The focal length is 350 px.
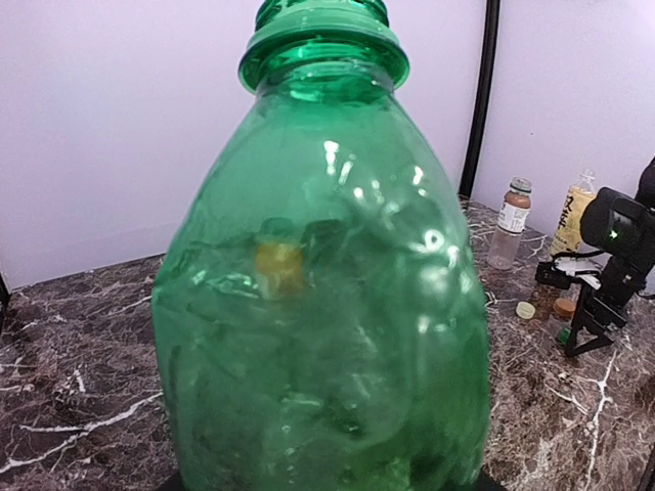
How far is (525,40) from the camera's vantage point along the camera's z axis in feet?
2.40

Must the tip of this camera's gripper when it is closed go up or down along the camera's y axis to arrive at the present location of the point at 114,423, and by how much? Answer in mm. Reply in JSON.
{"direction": "down", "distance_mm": 122}

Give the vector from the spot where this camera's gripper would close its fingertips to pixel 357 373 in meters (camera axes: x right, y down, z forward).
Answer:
(0.003, -0.036, -0.045)

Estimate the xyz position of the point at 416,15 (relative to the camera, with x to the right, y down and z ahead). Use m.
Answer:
(0.225, -0.534, 0.672)

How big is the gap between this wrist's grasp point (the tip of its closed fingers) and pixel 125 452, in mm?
280

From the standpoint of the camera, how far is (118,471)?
23.5 cm

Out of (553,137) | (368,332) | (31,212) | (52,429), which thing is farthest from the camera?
(553,137)

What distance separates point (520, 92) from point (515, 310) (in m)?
0.66

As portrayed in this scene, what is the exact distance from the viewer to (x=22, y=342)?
34.2cm

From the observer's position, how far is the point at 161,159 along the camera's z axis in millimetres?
535

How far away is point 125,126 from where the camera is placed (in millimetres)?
478

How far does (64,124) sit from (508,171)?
3.457ft

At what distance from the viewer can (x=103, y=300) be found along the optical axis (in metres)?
0.44

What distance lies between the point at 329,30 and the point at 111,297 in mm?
511

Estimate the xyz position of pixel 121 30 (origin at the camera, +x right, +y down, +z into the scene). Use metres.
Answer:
(-0.300, -0.329, 0.404)

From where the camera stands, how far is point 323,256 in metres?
0.05

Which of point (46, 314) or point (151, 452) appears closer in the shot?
point (151, 452)

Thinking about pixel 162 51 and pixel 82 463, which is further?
pixel 162 51

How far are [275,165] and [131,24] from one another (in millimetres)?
556

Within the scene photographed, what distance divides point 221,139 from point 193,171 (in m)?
0.07

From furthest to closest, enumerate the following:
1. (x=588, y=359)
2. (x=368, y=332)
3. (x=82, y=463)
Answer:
(x=588, y=359), (x=82, y=463), (x=368, y=332)

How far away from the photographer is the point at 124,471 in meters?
0.24

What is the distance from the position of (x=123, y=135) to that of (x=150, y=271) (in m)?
0.23

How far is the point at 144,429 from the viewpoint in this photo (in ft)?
0.92

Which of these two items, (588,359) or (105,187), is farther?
(105,187)

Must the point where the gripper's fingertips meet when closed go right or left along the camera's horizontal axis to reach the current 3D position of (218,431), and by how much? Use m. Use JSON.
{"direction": "left", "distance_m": 0.018}

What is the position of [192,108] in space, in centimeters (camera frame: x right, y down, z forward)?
(-20.9, -22.9, 52.8)
